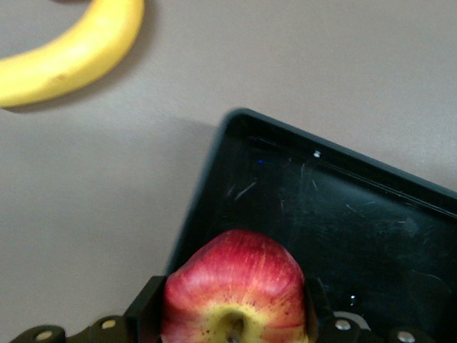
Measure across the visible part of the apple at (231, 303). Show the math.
Real size ≈ 6.0 cm
Edge pixels: (163, 303), (304, 303)
Size in the image = 304 - 163 = 141 px
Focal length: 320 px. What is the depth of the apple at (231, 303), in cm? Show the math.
Distance = focal length · real size / size in the image = 320 · 6.0 / 141 = 13.6 cm
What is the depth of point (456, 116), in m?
0.289
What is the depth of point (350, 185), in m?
0.296
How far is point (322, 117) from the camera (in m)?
0.294
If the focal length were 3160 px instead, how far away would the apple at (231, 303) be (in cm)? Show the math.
Distance = focal length · real size / size in the image = 3160 · 6.0 / 141 = 134.5 cm
